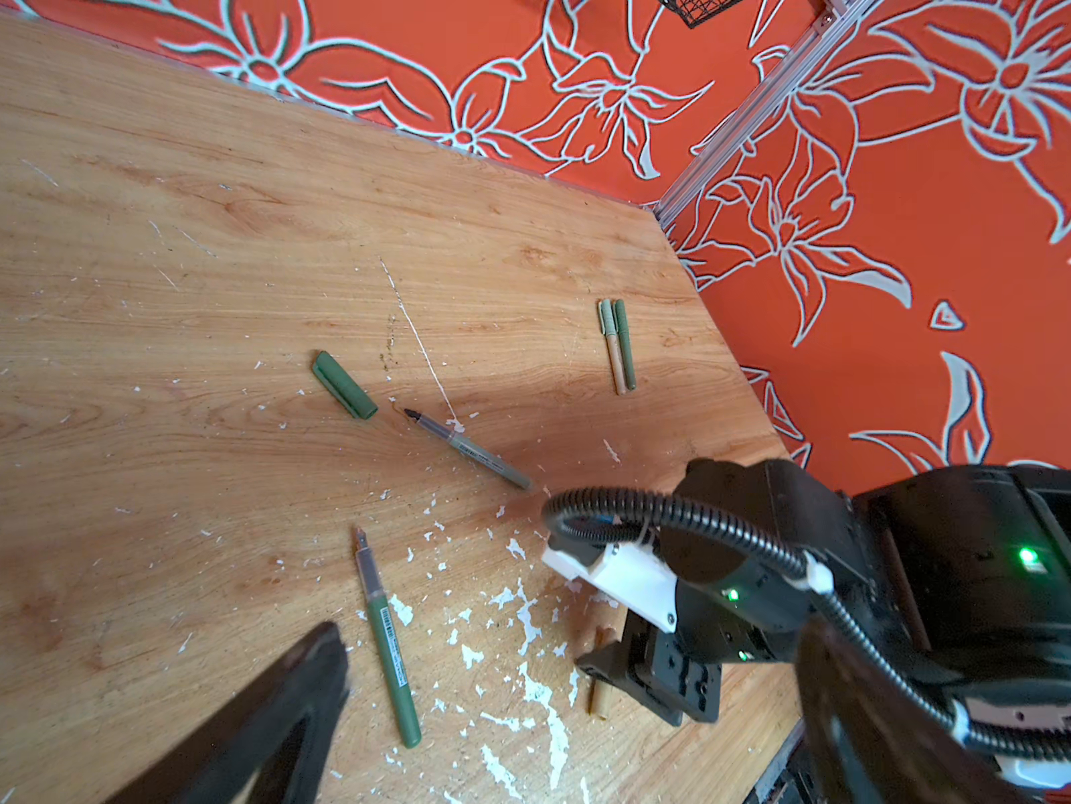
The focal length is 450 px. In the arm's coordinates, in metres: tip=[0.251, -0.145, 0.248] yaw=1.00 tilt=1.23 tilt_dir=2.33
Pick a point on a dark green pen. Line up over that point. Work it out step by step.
Dark green pen: pixel (376, 601)
Going straight down, the gripper lands at: (327, 729)
Offset right in the picture ≈ 0.009 m
Offset up in the picture ≈ 0.060 m
Picture right, in the arm's axes = (cos(yaw), sin(yaw)) = (cos(1.00), sin(1.00)) = (0.540, 0.841)
Picture up, in the arm's axes = (-sin(yaw), cos(yaw)) = (-0.841, 0.540)
Move = offset right × picture right + offset up × picture up = 0.009 × (0.540, 0.841) + 0.060 × (-0.841, 0.540) = (-0.046, 0.040) m
New position = tip + move = (0.251, -0.145) + (-0.046, 0.040) = (0.205, -0.105) m
Length of the move = √((-0.046)² + 0.040²) = 0.061 m
Lined up before moving (within 0.02 m)? 0.061 ≥ 0.02, so no
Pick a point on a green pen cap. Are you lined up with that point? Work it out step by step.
Green pen cap: pixel (327, 370)
Going straight down, the gripper lands at: (327, 729)
Offset right in the picture ≈ -0.064 m
Offset up in the picture ≈ 0.203 m
Picture right, in the arm's axes = (cos(yaw), sin(yaw)) = (cos(1.00), sin(1.00)) = (0.540, 0.841)
Picture up, in the arm's axes = (-sin(yaw), cos(yaw)) = (-0.841, 0.540)
Move = offset right × picture right + offset up × picture up = -0.064 × (0.540, 0.841) + 0.203 × (-0.841, 0.540) = (-0.205, 0.056) m
New position = tip + move = (0.251, -0.145) + (-0.205, 0.056) = (0.046, -0.089) m
Length of the move = √((-0.205)² + 0.056²) = 0.213 m
Lined up (within 0.02 m)? 0.213 ≥ 0.02, so no
